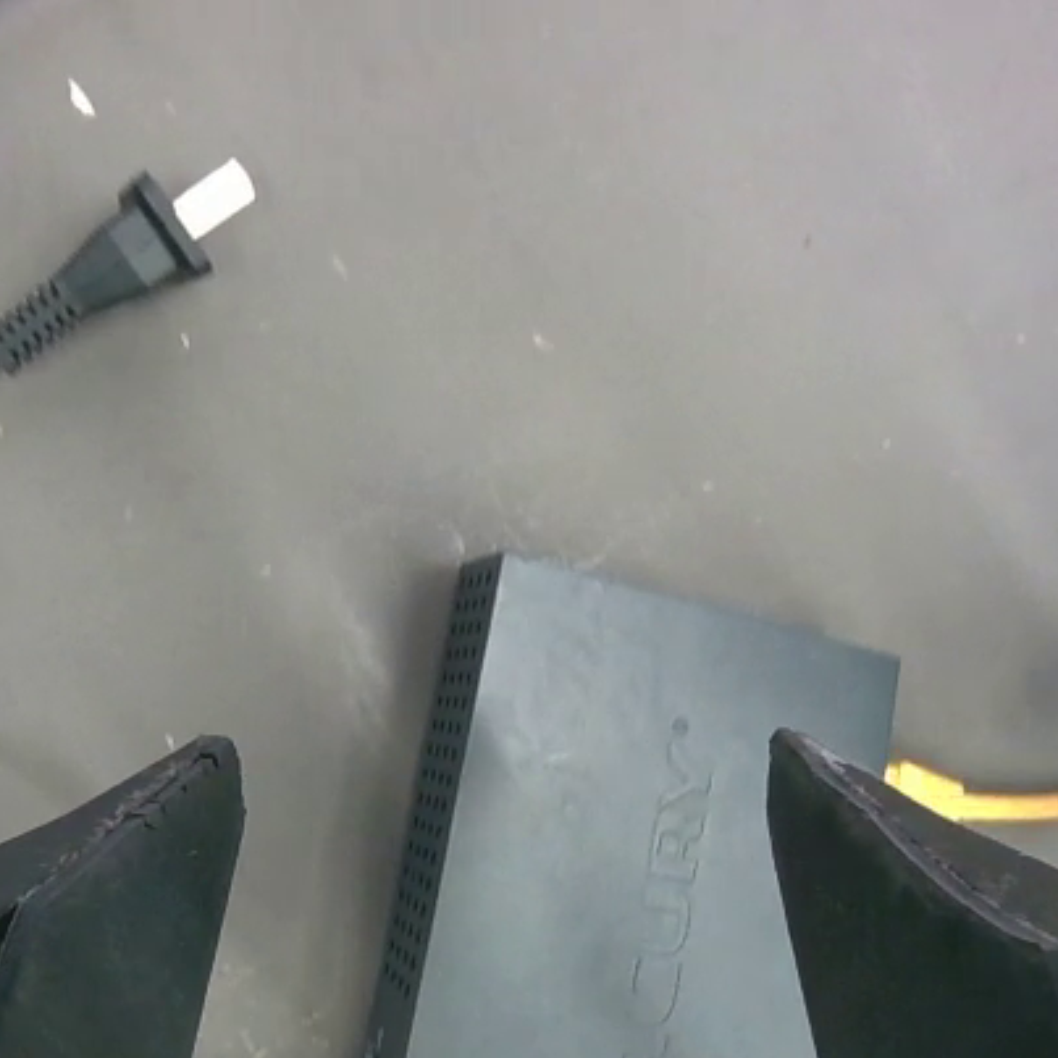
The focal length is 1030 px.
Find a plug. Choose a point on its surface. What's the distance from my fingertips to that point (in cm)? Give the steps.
Where the fingertips would meet: at (500, 761), depth ≈ 14.9 cm
Plug: at (145, 248), depth ≈ 18.2 cm
Forward = object depth − fingertip depth = 18.2 − 14.9 = 3.3 cm
Right of the fingertips ≈ -6.3 cm
Down from the fingertips ≈ -8.7 cm
Distance = √(forward² + right² + down²) = √(3.3² + (-6.3)² + (-8.7)²) = 11.2 cm
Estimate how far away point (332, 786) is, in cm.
21.2
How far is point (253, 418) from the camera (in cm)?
21.1
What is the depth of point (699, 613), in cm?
21.4
